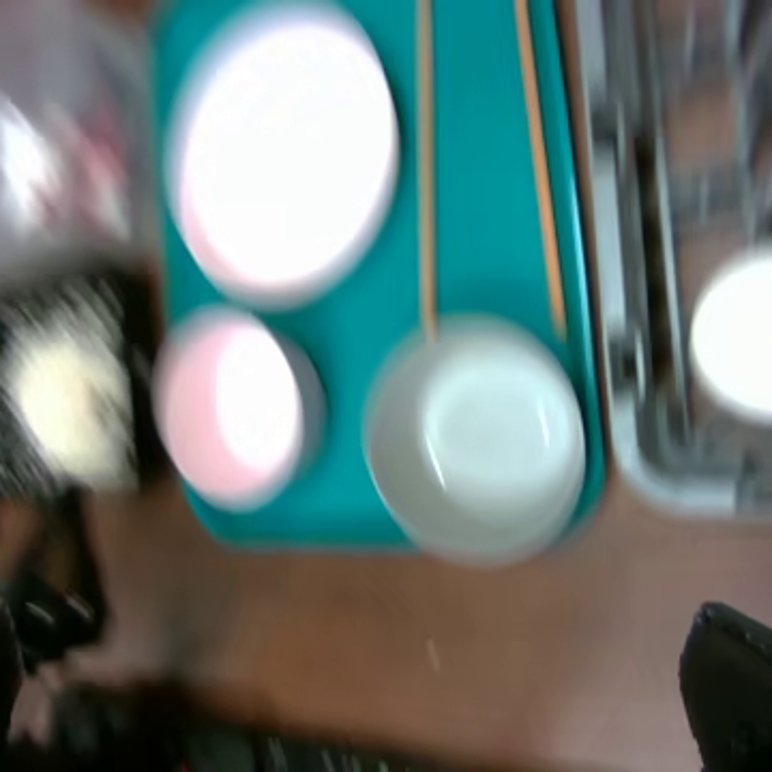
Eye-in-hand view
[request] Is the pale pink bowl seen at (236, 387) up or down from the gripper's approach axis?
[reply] Down
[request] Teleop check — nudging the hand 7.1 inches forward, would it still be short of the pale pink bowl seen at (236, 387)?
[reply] Yes
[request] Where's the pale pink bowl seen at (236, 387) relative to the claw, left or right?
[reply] Left
